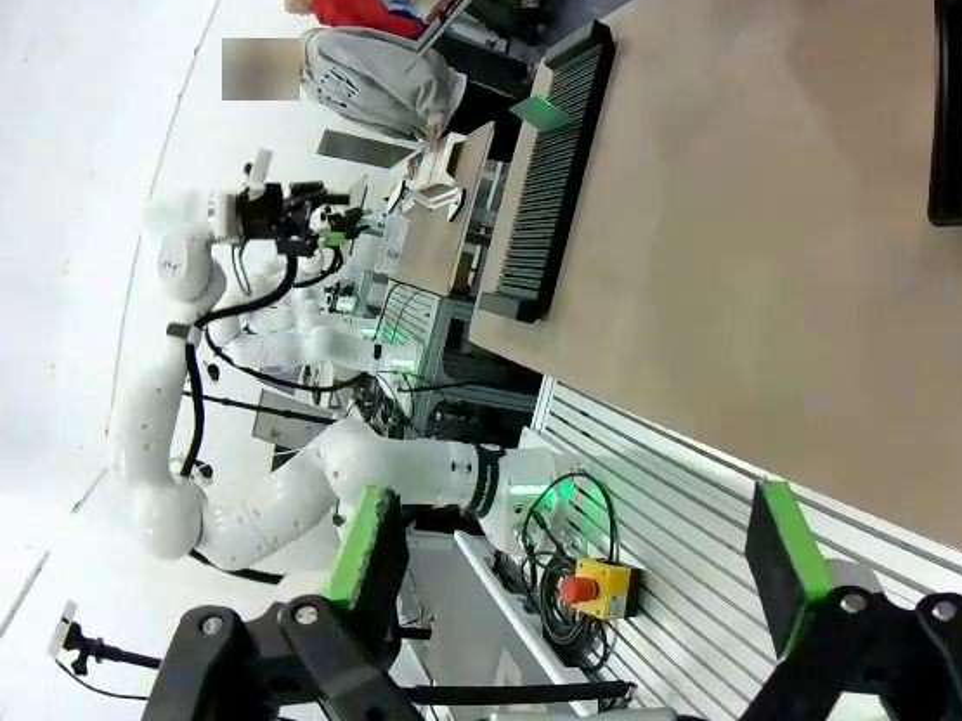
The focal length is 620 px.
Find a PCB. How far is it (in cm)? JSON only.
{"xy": [541, 116], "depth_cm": 98.0}
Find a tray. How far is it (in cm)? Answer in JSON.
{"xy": [945, 97], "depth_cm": 35.6}
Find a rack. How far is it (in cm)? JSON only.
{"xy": [552, 208], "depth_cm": 92.3}
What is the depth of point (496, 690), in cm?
61.9
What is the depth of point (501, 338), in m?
1.041
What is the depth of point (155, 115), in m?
3.995
